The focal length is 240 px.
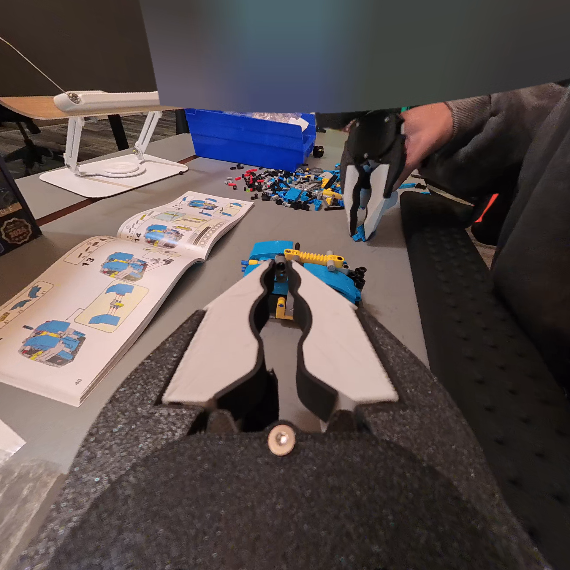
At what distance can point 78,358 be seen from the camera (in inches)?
7.44

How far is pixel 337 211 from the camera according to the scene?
44.7cm

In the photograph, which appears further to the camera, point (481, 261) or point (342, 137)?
point (342, 137)

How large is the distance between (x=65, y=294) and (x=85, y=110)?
0.270m

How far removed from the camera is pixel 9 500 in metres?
0.115

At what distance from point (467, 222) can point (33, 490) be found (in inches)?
23.42

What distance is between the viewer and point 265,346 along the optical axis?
220 mm

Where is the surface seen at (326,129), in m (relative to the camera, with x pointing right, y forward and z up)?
(0.190, 1.098, 0.715)

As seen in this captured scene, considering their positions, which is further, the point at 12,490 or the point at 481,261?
the point at 481,261

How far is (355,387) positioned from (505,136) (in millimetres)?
412

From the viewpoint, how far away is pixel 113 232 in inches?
13.02

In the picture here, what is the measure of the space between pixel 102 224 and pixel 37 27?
0.753 ft

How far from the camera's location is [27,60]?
0.915 ft

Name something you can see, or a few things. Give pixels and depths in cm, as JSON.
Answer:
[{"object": "blue bin", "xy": [246, 139], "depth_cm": 55.8}, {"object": "white stand", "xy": [114, 166], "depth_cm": 48.4}, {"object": "grey table", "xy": [217, 268], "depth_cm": 29.4}, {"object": "open instruction booklet", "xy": [123, 277], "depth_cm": 24.5}]

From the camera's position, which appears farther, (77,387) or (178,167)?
(178,167)

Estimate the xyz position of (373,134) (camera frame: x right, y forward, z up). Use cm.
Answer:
(11.3, 30.7, 19.4)

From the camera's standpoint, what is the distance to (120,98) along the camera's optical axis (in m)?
0.348

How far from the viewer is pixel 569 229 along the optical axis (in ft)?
0.646
